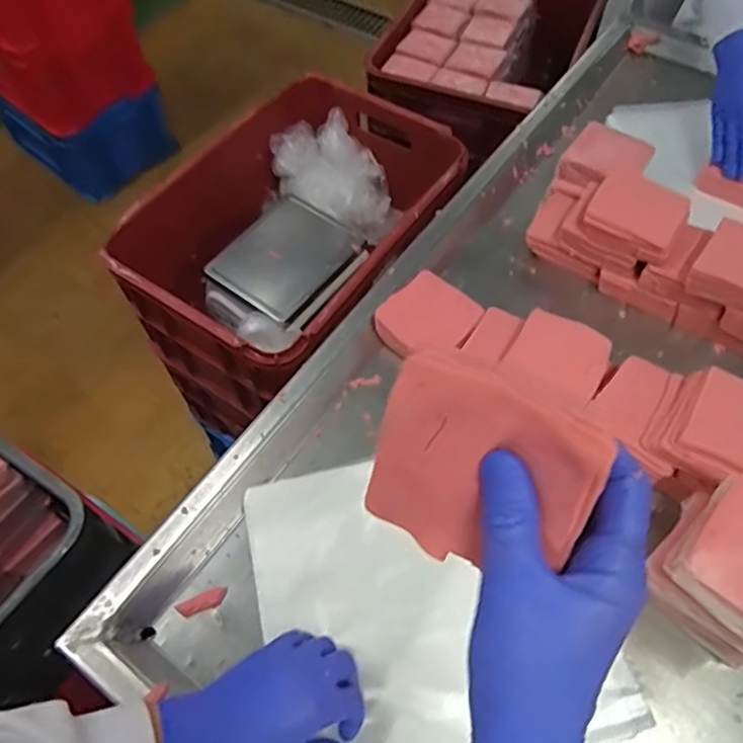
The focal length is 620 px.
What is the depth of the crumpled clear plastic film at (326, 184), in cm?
109.5
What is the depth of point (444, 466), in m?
0.252
